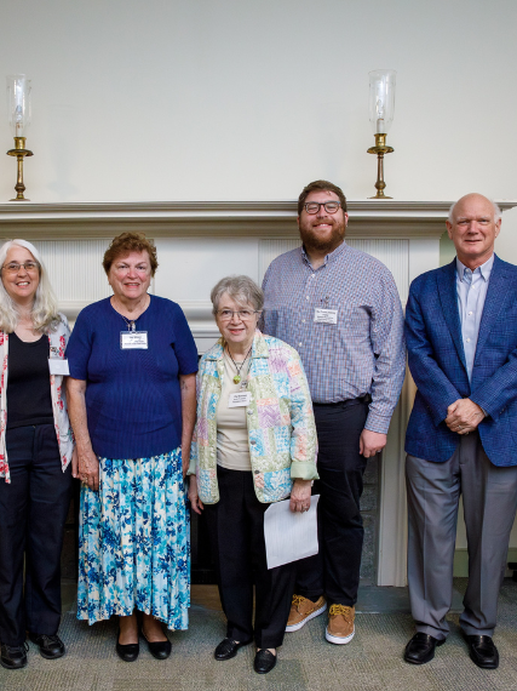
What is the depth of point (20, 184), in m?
2.71
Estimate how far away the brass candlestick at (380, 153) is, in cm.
269.5
